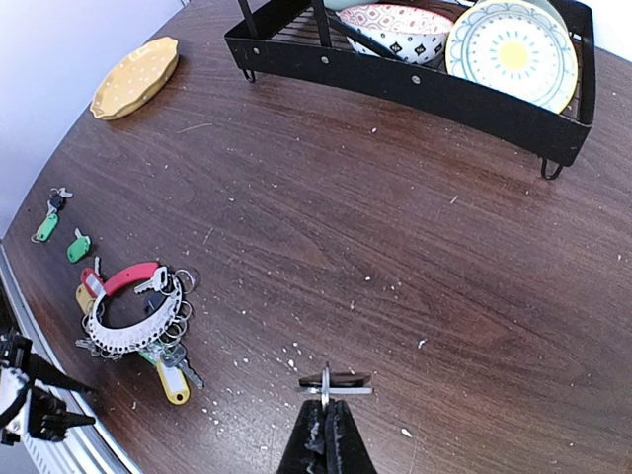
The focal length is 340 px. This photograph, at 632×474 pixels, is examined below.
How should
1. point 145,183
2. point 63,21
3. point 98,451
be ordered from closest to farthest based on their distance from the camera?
point 98,451, point 145,183, point 63,21

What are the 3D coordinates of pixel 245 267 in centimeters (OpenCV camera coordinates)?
(-6.7, 3.0, 29.6)

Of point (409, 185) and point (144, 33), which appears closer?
point (409, 185)

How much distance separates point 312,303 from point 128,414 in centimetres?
22.2

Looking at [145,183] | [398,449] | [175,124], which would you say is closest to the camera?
[398,449]

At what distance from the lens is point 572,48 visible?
0.623 ft

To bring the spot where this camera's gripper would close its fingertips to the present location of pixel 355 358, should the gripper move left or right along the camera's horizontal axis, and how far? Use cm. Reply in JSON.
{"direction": "right", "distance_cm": 2.5}

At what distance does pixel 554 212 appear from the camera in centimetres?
24.4

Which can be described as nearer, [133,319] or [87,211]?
[133,319]

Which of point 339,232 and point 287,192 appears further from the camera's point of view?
point 287,192

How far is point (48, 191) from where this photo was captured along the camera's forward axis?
0.456 meters

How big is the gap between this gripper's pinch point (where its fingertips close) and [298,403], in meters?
0.165

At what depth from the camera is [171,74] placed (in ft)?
1.553

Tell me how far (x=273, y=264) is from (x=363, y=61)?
0.200m

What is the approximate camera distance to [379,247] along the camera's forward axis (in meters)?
0.273

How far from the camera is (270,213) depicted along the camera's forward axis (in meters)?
0.312

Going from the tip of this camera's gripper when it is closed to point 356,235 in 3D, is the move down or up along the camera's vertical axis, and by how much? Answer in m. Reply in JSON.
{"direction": "up", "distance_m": 0.054}

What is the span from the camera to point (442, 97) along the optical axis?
10.23 inches

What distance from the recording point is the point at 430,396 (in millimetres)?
217

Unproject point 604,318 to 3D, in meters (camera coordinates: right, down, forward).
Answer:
(0.231, 0.068, 0.198)

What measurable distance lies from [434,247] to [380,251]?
0.147 feet

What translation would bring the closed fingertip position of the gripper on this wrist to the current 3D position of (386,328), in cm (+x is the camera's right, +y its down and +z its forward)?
(4.9, 1.7, 15.3)

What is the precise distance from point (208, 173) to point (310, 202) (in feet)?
0.427

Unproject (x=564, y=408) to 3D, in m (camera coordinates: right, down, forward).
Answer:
(0.184, 0.131, 0.183)

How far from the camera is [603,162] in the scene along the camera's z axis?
0.809 ft

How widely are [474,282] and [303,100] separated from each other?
26.7 centimetres

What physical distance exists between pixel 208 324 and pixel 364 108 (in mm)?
266
